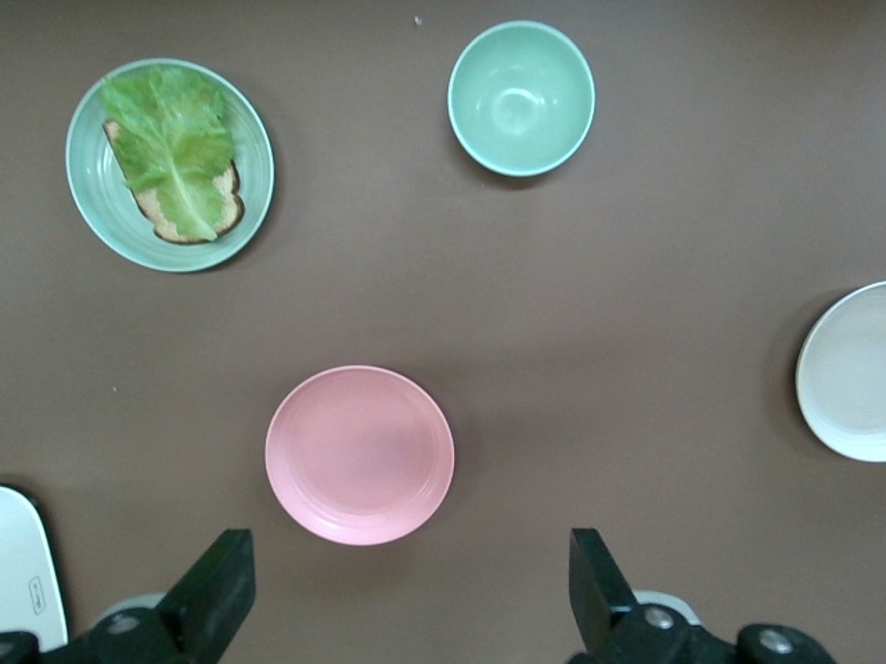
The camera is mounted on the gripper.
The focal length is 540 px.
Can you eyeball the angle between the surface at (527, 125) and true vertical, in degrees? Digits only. 83
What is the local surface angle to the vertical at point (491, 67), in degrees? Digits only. 70
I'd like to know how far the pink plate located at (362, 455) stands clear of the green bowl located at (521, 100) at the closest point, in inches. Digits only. 8.9
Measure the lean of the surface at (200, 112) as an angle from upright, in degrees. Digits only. 74
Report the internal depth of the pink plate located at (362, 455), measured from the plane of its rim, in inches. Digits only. 0.8
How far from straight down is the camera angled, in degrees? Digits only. 8
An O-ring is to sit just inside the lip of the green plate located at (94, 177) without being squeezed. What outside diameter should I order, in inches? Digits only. 7.4
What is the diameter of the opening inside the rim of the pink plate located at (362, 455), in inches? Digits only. 7.4
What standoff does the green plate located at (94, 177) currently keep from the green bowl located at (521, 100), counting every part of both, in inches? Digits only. 6.9
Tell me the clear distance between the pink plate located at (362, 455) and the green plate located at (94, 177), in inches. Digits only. 5.8
